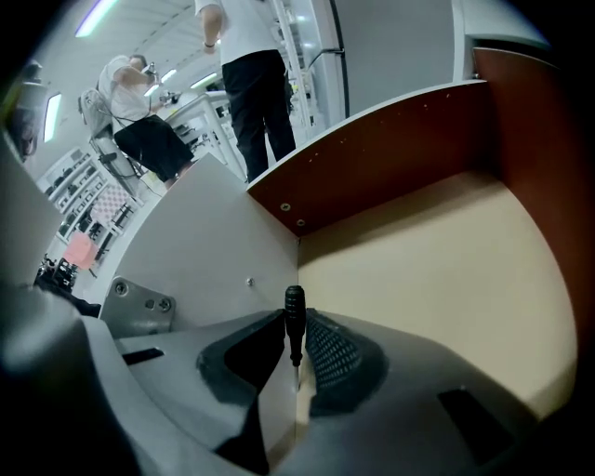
[INFO] closest to lens, the screwdriver @ column 294, row 316 or the surface at column 285, row 191: the screwdriver @ column 294, row 316
[INFO] the surface at column 318, row 226 z distance from camera: 19.2 cm
[INFO] the surface at column 376, row 244–the screwdriver @ column 294, row 316 distance: 10.4 cm
[INFO] the surface at column 285, row 191 to the surface at column 318, row 226 dist: 6.9 cm
[INFO] 3D distance between the surface at column 369, row 244 and the surface at column 250, row 235: 12.3 cm
[INFO] Euclidean the surface at column 358, row 276–the surface at column 389, row 201: 9.8 cm
[INFO] the surface at column 250, row 235 depth (from camera): 14.0 cm
[INFO] distance from camera to the surface at column 358, row 276: 12.8 cm
